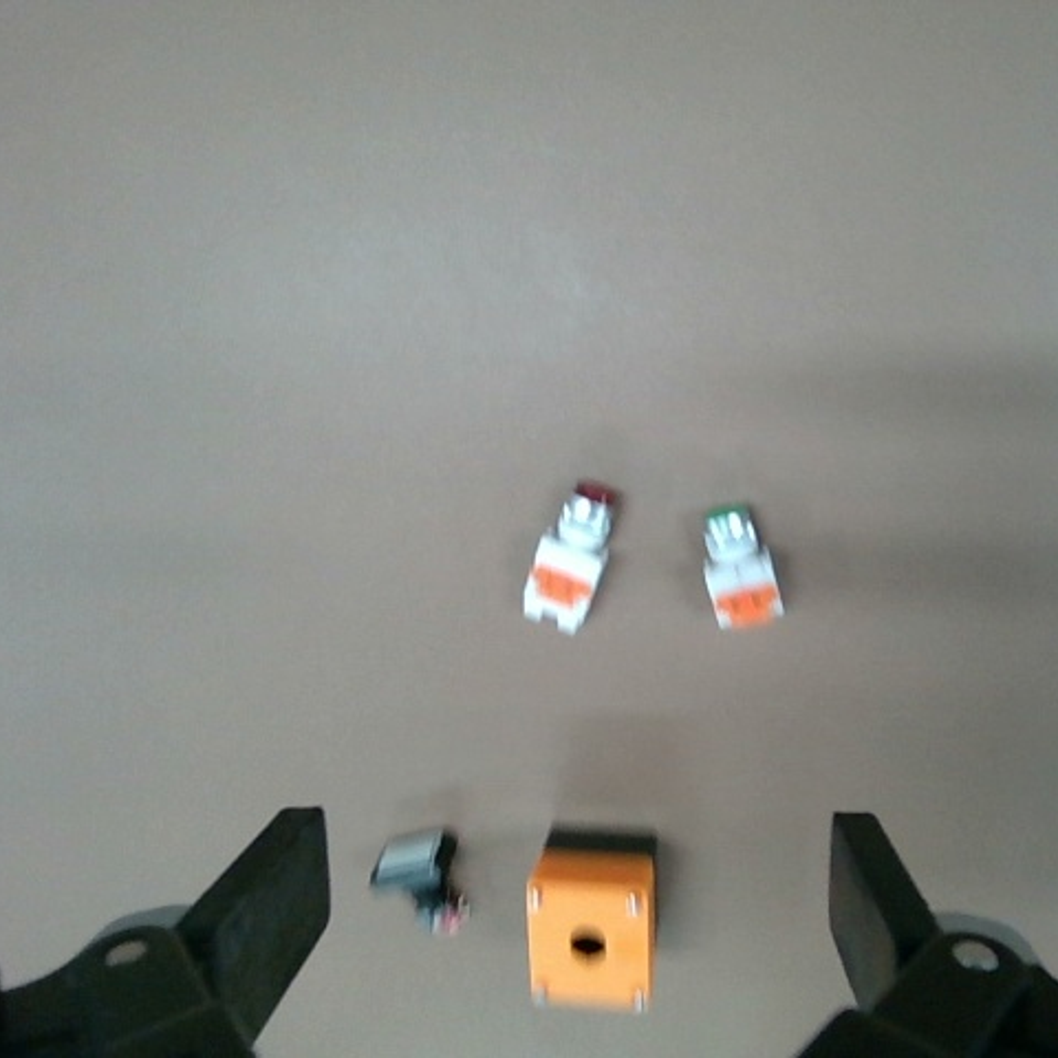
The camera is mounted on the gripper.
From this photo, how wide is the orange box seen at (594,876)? 74 mm
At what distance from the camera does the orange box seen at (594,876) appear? 502 mm
